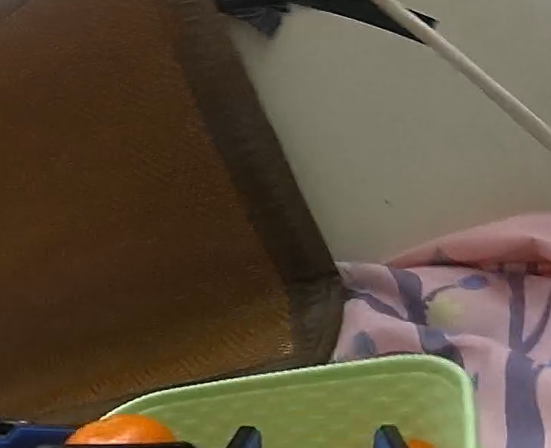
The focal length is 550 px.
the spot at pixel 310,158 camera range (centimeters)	37.8
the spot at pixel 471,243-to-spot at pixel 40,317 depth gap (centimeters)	7.4
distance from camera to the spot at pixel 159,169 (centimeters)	37.4
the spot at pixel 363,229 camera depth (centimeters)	38.3
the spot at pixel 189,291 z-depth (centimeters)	39.1
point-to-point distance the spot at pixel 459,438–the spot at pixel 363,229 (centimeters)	21.4
